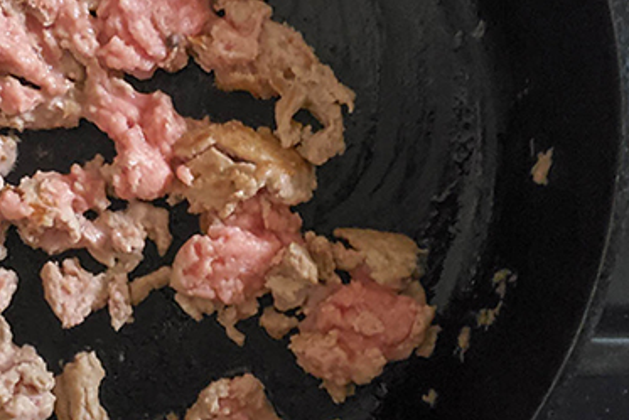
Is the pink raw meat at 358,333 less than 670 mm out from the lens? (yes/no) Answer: Yes.
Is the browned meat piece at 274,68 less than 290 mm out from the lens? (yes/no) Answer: No.
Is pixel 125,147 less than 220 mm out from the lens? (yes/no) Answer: No.
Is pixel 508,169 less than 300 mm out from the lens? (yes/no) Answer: No.
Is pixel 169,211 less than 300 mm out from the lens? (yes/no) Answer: No.
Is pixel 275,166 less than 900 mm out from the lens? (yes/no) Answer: Yes.
